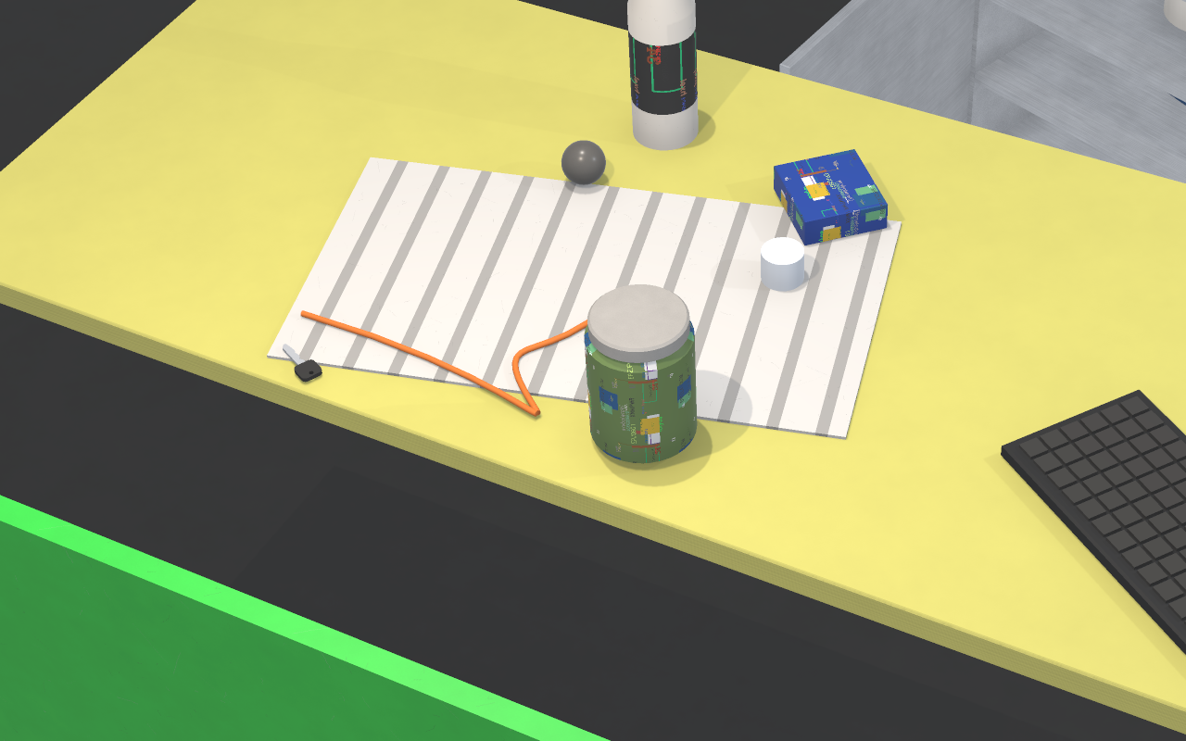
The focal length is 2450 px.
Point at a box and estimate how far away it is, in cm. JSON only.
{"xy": [830, 197], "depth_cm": 211.4}
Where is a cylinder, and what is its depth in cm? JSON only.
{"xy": [782, 264], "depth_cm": 204.8}
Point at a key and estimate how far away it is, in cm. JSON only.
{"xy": [303, 366], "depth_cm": 202.1}
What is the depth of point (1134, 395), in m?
1.937
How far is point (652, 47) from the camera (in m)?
2.150
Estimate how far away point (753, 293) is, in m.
2.067
